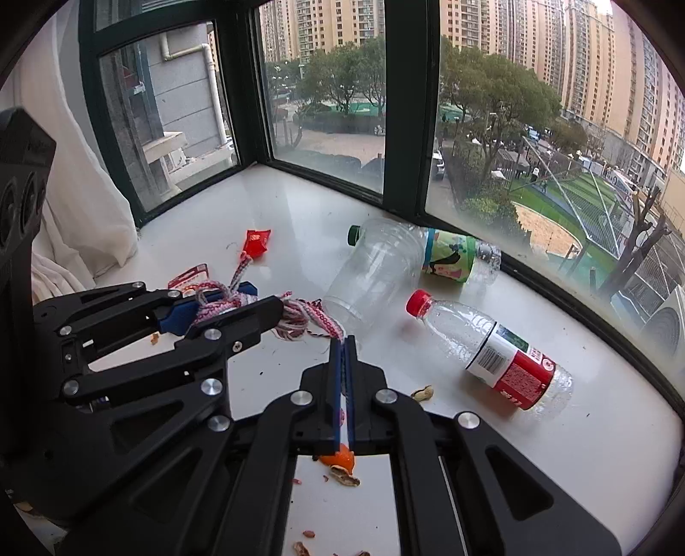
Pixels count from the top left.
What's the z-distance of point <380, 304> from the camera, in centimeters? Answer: ~29.1cm.
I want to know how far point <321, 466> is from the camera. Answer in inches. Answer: ~8.2in.
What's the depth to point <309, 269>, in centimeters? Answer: ~39.2cm.
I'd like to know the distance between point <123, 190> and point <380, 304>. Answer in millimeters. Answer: ~656mm.
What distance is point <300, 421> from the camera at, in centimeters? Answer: ~7.1cm.
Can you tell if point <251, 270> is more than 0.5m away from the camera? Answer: No.
